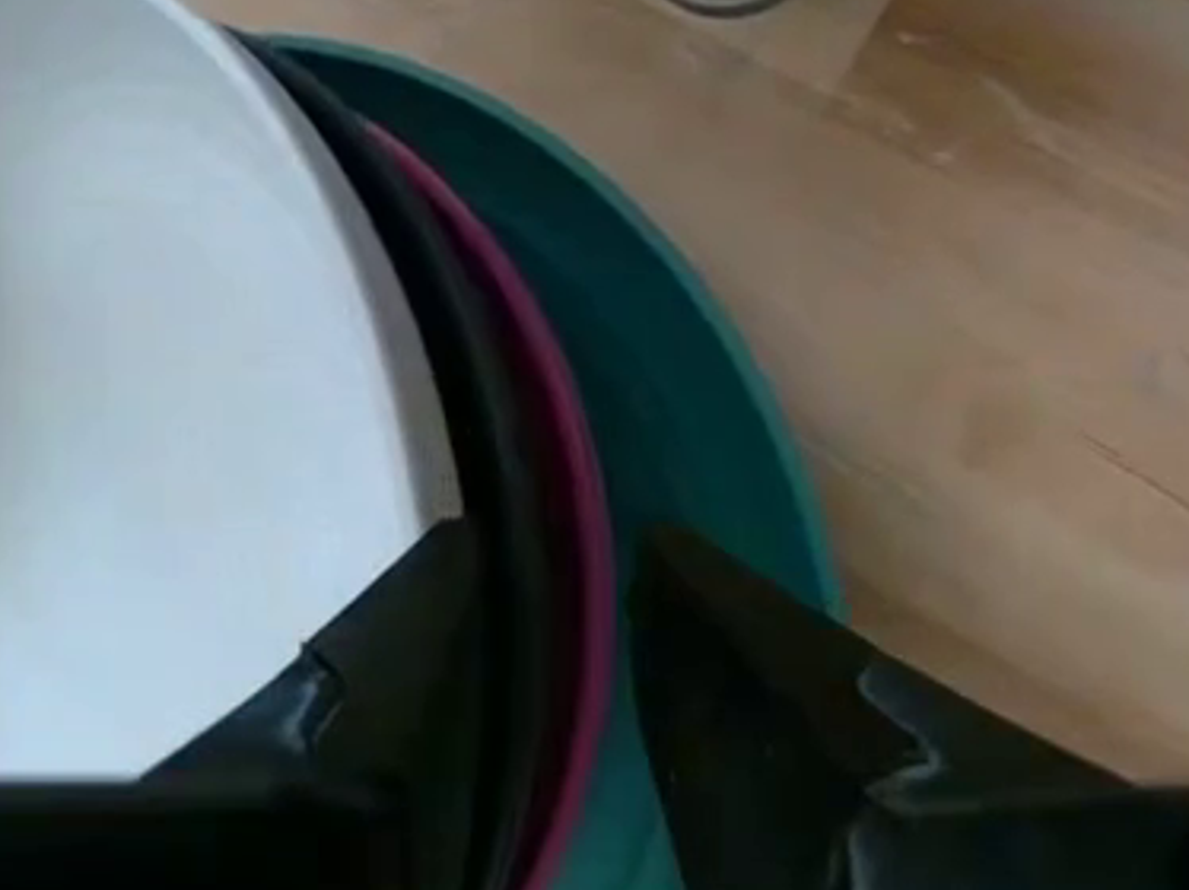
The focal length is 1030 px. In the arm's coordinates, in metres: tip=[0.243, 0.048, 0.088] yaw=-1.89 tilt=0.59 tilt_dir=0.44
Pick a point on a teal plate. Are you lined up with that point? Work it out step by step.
Teal plate: pixel (701, 462)
Spot straight below the gripper: (739, 519)
Error right in the picture: about -0.003 m
Error up in the picture: about 0.012 m
Picture right, in the arm's axes = (cos(yaw), sin(yaw)) = (cos(-1.89), sin(-1.89)) = (-0.314, -0.949)
Picture up, in the arm's axes = (-sin(yaw), cos(yaw)) = (0.949, -0.314)
Move = error right * picture right + error up * picture up = -0.003 * (-0.314, -0.949) + 0.012 * (0.949, -0.314) = (0.012, -0.001) m
New position = tip + move = (0.243, 0.048) + (0.012, -0.001) = (0.255, 0.047) m
Length of the move = sqrt(0.012^2 + (-0.001)^2) = 0.012 m
Lined up (within 0.02 m)? 0.012 < 0.02, so yes
